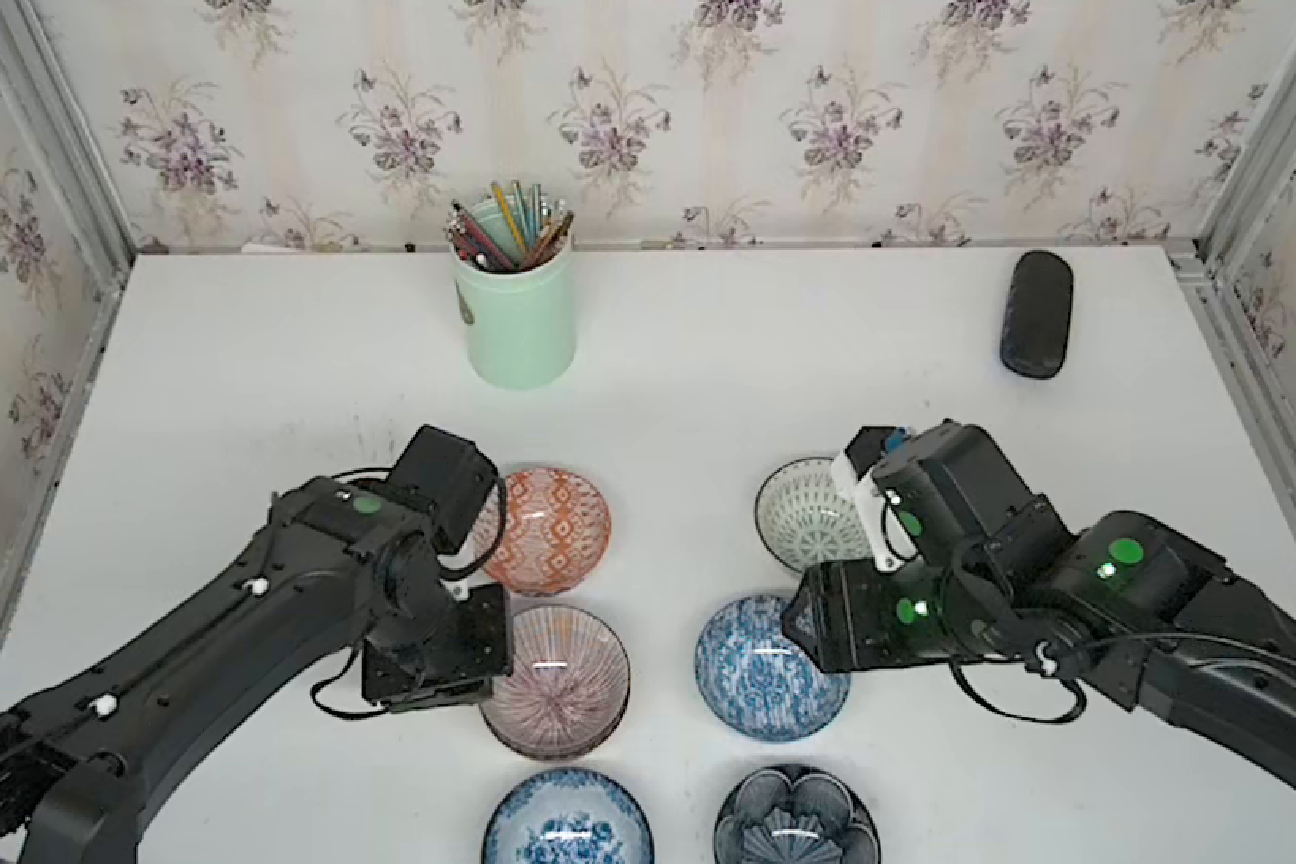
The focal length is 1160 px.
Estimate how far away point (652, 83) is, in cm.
113.5
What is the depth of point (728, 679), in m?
0.907
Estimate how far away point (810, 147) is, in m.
1.189
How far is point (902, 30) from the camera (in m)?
1.089
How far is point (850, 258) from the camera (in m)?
1.260
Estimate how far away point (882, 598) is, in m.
0.686
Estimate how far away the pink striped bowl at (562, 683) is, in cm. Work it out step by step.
True size ≈ 11.4 cm
Edge pixels: (535, 757), (588, 609)
Apparent size = √((588 − 535)² + (757 − 609)²) = 157 px
Distance from the camera = focal length × true size / apparent size = 1160 × 11.4 / 157 = 84.2 cm
